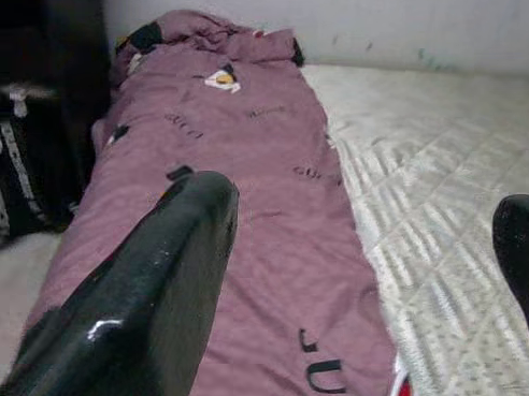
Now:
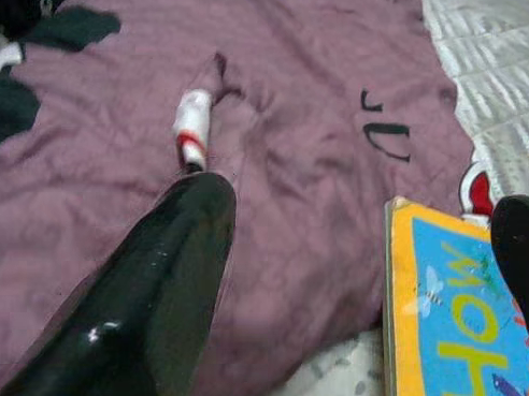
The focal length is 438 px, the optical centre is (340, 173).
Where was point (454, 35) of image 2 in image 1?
[371, 185]
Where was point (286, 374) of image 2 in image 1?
out of view
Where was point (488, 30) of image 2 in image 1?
[400, 163]
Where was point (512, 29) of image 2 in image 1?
[420, 151]
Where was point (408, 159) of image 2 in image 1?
[344, 390]
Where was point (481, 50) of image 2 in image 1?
[395, 195]
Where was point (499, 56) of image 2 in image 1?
[411, 196]
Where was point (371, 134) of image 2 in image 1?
[312, 376]
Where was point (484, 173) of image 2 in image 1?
[406, 378]
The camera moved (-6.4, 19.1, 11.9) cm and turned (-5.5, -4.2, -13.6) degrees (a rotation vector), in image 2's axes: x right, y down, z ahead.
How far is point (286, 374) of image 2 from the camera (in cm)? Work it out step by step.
Match in image 1: out of view, so can't triangulate
Depth ≈ 16.5 cm
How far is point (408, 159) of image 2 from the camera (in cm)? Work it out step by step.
Match in image 1: (344, 390)
Lens distortion: small
With the camera's turn undone = (344, 390) rotated by (5.5, 4.2, 13.6) degrees = (331, 339)
Disparity in y = 339 - 159 = 180 px
Pixels from centre = 339 - 173 = 166 px
Depth = (focal length * move down - pixels from centre * move ahead) / disparity = (438 * 19.1 - 166 * 11.9) / 180 = (8365.8 - 1975.4) / 180 = 6390.4 / 180 = 35.5 cm
